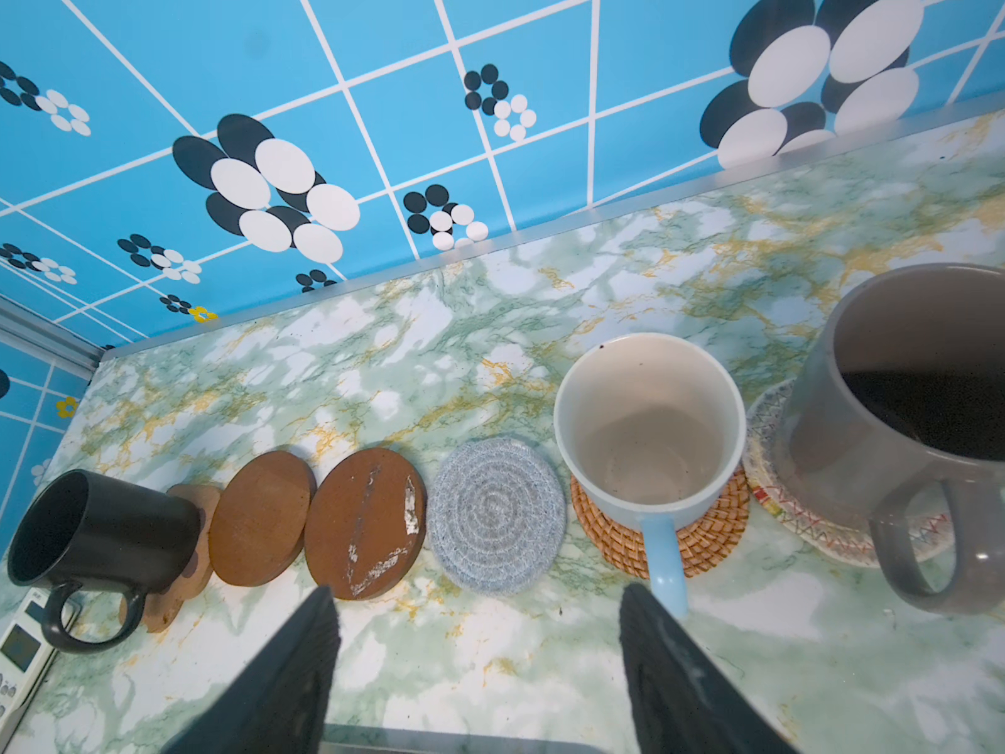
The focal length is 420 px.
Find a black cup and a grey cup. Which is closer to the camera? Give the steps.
Black cup: pixel (105, 535), depth ≈ 32.5 cm
Grey cup: pixel (876, 462), depth ≈ 16.3 cm
Depths: 16.3 < 32.5
Closer to the camera: grey cup
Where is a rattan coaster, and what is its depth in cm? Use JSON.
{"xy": [708, 540], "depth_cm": 25.2}
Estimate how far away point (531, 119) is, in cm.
37.5
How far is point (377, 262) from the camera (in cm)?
51.5
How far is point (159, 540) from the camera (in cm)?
36.1
